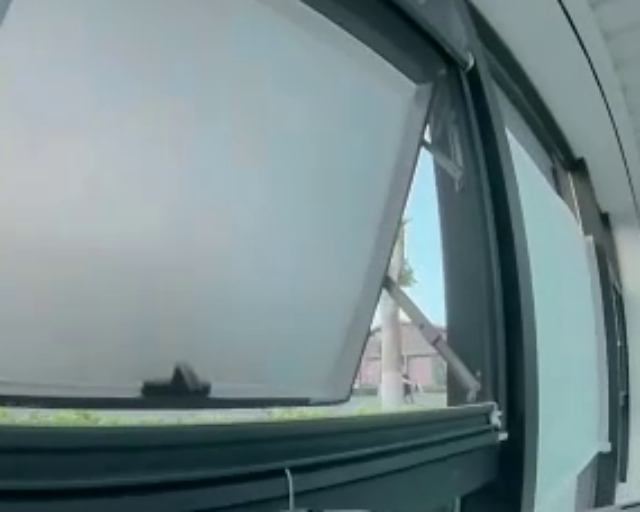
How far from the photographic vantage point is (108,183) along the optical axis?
46.7 centimetres

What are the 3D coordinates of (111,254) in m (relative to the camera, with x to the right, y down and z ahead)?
(-0.312, -0.014, 0.472)

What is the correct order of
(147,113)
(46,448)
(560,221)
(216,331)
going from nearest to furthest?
(46,448), (147,113), (216,331), (560,221)

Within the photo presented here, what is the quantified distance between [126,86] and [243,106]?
0.191 meters

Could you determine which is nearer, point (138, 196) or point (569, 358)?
point (138, 196)

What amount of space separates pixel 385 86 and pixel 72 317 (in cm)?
76.2

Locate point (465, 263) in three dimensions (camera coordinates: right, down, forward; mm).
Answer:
(271, 7, 616)

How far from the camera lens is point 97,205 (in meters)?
0.459

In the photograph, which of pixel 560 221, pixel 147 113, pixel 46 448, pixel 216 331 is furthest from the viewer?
pixel 560 221

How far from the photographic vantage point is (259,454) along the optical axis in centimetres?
21.6

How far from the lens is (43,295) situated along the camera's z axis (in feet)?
1.357

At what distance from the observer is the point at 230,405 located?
22.42 inches

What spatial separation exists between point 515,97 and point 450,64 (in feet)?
3.681

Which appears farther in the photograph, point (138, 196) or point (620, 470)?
point (620, 470)

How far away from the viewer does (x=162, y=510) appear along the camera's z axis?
164mm

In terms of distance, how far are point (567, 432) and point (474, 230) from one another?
1.064 metres

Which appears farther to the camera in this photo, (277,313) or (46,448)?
(277,313)

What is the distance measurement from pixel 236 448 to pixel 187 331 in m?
0.371

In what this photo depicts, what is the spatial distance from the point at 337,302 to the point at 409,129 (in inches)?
17.02

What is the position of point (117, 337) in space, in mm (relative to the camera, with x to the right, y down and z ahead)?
(-318, 116, 475)

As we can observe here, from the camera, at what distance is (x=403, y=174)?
773mm

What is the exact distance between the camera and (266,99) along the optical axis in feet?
1.989

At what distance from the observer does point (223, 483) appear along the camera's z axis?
193 millimetres
